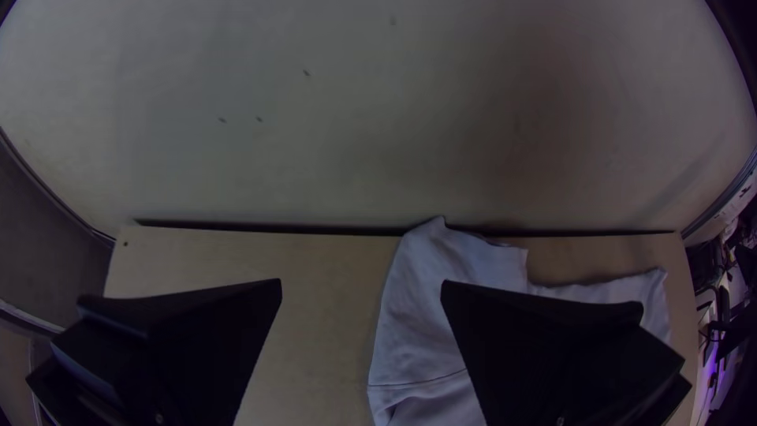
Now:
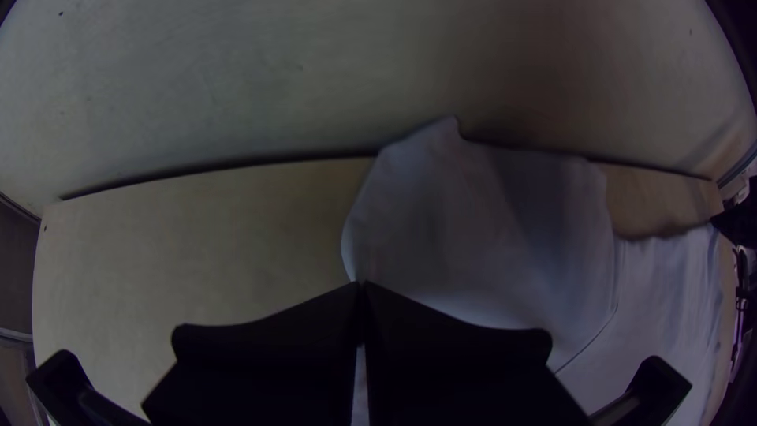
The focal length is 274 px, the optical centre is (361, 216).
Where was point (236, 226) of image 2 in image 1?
[325, 269]
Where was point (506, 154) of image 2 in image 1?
[471, 236]
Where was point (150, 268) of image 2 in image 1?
hidden
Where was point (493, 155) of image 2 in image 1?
[463, 237]
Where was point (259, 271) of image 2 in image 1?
[338, 293]
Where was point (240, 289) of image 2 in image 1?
[328, 302]
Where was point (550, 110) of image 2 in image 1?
[499, 212]
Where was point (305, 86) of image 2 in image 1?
[371, 201]
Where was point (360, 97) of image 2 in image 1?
[396, 208]
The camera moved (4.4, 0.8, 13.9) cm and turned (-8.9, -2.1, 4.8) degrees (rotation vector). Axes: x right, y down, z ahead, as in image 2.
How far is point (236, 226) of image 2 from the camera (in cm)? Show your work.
Same point in image 1: (325, 269)
Lens distortion: too large to triangulate
Depth by eye ~ 13.8 cm
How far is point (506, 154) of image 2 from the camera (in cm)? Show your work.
Same point in image 1: (471, 236)
Lens distortion: too large to triangulate
Depth by eye ~ 16.3 cm
